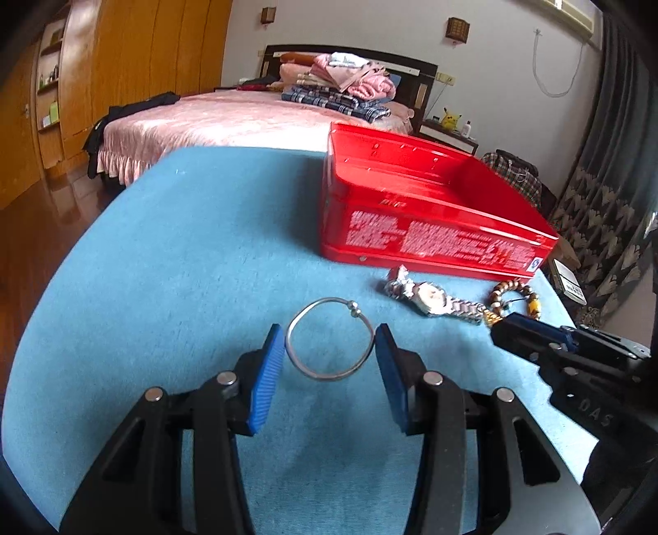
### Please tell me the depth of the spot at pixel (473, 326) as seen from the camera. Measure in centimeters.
That's 17.1 cm.

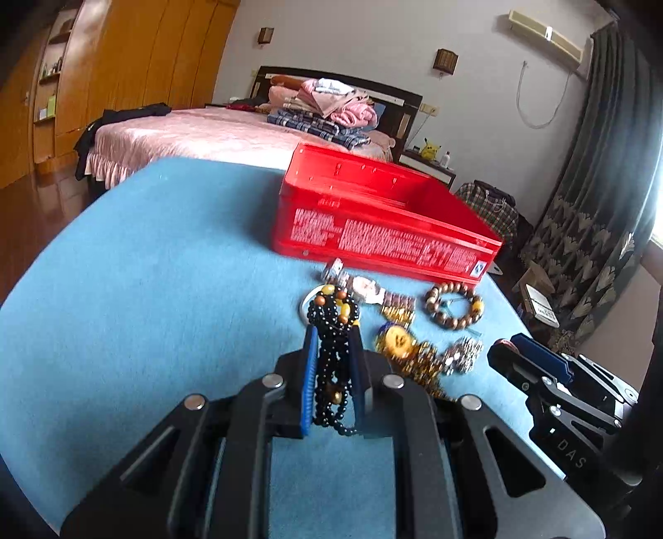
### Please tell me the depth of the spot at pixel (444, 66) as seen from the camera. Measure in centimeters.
That's 157.0 cm.

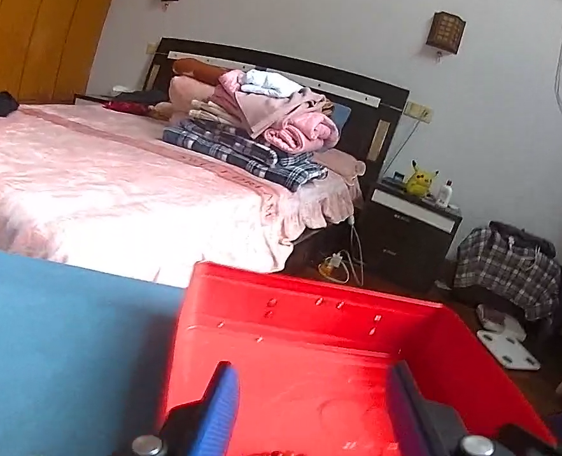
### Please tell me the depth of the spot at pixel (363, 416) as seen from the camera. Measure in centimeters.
That's 27.2 cm.

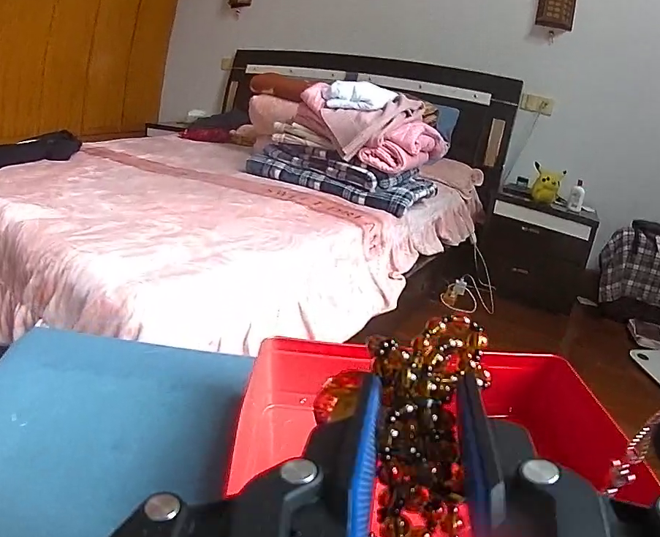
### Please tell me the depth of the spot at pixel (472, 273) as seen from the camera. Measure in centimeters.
That's 197.6 cm.

